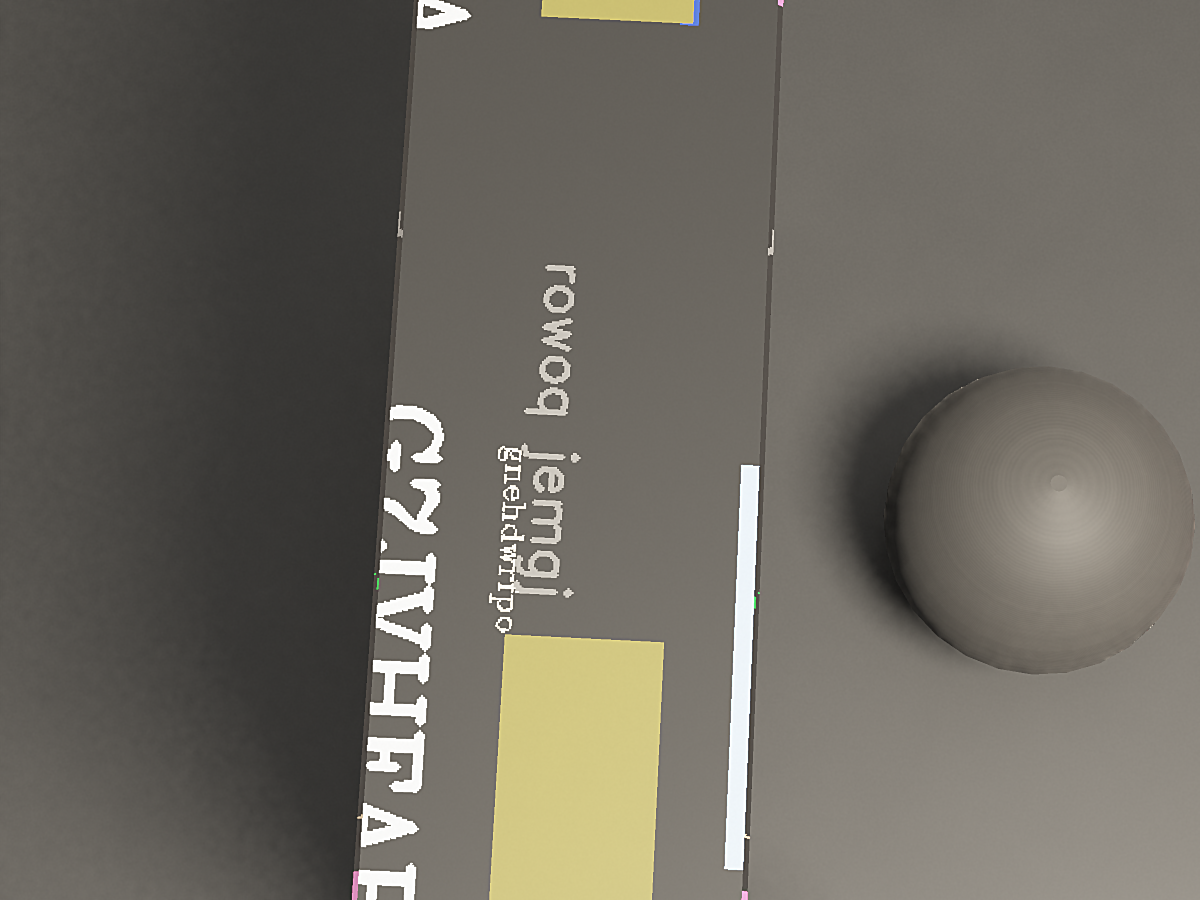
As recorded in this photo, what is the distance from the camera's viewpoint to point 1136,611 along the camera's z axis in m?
0.71

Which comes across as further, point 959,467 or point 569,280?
point 959,467

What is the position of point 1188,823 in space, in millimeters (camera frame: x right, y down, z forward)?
(130, 83, 753)

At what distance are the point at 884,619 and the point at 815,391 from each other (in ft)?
0.18

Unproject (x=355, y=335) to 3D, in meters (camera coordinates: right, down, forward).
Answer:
(-0.056, -0.026, 0.781)

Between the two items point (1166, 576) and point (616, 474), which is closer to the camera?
point (616, 474)

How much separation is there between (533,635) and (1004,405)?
26.0cm

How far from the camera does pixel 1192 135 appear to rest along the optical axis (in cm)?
79.3

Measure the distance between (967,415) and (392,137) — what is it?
0.16 meters

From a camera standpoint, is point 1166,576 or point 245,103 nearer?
point 1166,576

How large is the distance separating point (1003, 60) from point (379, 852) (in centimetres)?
38.2

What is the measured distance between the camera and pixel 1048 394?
0.72 m

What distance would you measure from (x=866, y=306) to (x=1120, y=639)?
108 mm

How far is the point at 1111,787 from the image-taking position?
75.5 centimetres

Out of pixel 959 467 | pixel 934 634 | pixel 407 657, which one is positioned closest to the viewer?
pixel 407 657

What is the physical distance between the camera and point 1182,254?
786 mm

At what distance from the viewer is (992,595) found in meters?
0.71

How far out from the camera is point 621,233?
491 millimetres

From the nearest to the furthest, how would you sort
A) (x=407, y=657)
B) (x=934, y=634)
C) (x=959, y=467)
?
(x=407, y=657) → (x=959, y=467) → (x=934, y=634)

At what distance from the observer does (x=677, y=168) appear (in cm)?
49.3

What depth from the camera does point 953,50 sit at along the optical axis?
79.8 cm

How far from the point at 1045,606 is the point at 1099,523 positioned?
0.02 meters

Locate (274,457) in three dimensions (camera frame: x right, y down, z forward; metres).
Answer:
(-0.074, 0.002, 0.773)
